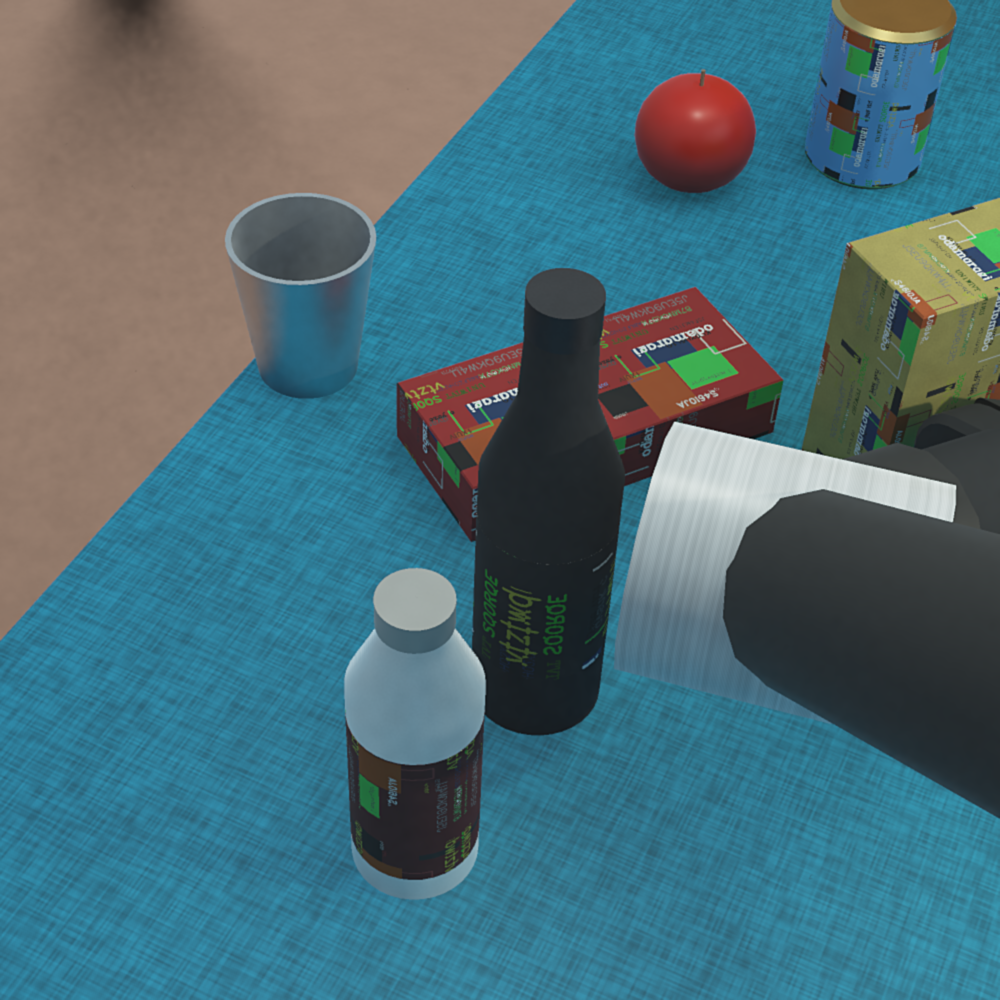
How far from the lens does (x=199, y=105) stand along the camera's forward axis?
2751 millimetres

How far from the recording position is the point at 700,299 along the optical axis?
0.951 meters

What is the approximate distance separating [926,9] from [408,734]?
24.07 inches

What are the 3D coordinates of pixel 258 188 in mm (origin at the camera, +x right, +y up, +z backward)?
(-359, 463, -2603)

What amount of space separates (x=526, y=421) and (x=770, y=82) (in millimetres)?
585

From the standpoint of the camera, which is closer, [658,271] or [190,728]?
[190,728]

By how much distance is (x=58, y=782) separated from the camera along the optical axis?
764 millimetres

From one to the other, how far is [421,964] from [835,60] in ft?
2.003

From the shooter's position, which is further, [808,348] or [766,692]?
[808,348]

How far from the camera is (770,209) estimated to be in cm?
107.6

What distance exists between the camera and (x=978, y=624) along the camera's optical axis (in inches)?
18.54

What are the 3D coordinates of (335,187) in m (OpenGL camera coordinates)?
(-0.246, 0.466, -2.611)

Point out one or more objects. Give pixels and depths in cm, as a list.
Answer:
- bottle (548, 519): 69.1 cm
- can (878, 89): 104.0 cm

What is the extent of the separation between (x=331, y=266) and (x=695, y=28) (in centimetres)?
41.2

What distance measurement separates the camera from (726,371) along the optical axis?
91.0 cm

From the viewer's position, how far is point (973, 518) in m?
0.684

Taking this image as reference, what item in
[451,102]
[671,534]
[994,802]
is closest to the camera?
[994,802]

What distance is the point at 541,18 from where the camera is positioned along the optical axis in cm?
297.0
